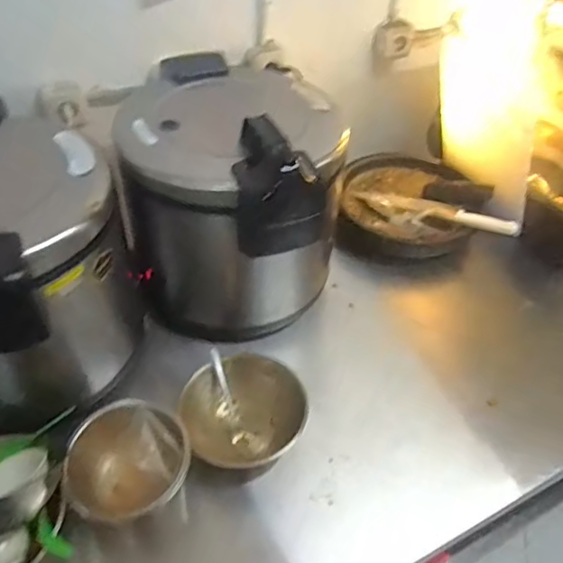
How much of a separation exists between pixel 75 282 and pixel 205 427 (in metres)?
0.326

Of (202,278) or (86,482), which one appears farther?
(202,278)

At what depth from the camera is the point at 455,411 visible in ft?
2.946

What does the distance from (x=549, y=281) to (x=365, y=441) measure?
58.9cm

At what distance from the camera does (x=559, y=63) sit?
41.40 inches

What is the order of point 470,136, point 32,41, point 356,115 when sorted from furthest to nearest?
point 356,115 → point 470,136 → point 32,41

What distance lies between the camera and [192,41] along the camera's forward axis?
1153mm

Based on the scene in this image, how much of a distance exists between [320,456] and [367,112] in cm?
91.7

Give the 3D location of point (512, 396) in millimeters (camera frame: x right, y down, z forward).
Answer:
(391, 194, 932)

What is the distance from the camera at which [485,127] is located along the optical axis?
46.03 inches

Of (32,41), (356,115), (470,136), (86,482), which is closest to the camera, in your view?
(86,482)

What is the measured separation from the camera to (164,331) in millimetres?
1012

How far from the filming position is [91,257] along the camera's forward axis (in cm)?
73.6

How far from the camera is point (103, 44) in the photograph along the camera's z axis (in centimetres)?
109.0

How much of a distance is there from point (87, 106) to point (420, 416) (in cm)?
86.4

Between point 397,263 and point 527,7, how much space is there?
543 millimetres

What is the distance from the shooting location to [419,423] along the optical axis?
881mm

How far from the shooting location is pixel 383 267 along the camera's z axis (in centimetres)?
116.6

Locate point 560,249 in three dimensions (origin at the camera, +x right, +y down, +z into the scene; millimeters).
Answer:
(589, -68, 1163)

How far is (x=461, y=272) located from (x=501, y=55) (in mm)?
445

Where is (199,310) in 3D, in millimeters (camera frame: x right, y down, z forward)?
(-147, 53, 991)

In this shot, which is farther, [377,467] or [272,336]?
[272,336]

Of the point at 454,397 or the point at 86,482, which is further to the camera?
the point at 454,397
